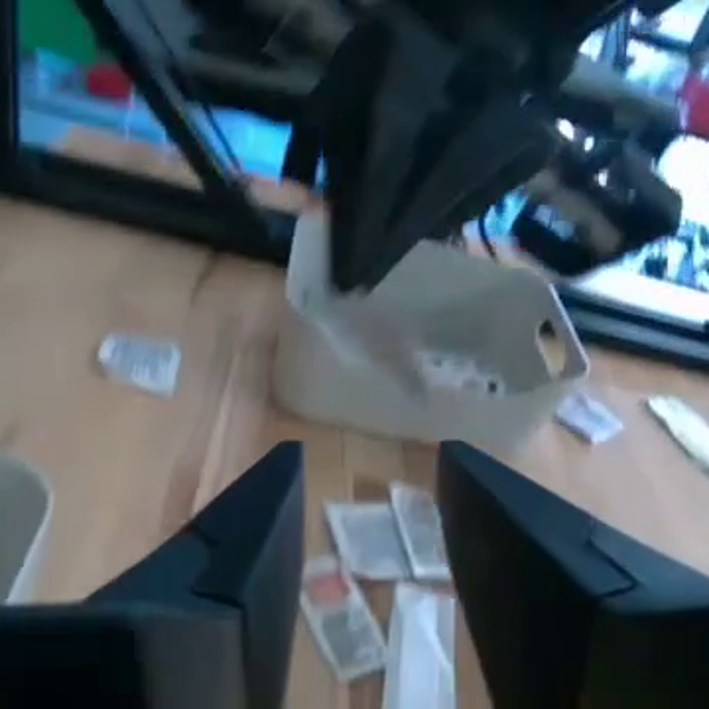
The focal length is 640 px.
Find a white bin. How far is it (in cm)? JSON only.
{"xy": [461, 306], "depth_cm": 50.6}
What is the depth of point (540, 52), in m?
0.203
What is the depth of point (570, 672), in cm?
6.2
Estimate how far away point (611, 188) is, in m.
0.220
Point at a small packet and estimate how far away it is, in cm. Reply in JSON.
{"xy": [331, 599], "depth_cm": 31.6}
